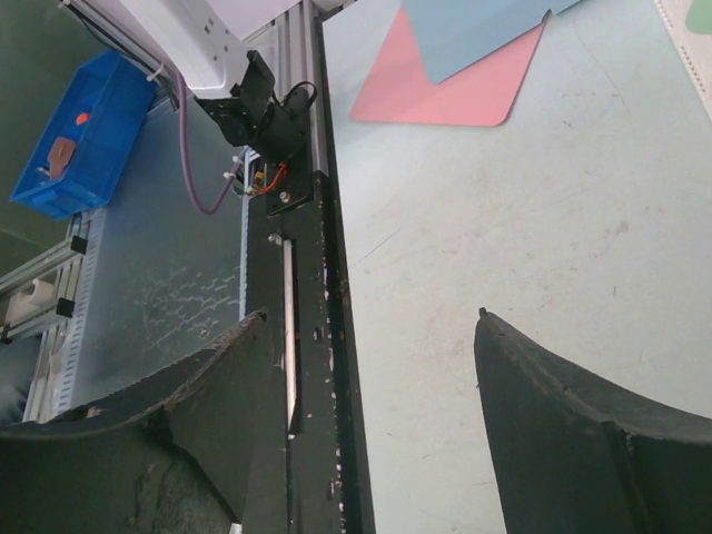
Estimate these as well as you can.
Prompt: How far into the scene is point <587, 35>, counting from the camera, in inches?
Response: 18.7

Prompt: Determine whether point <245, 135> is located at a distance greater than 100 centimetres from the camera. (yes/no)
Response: No.

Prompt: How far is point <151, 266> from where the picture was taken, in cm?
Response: 73.5

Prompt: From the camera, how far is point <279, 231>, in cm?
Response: 60.8

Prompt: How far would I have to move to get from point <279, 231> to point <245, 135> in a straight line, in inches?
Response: 4.8

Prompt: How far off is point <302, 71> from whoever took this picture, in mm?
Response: 718

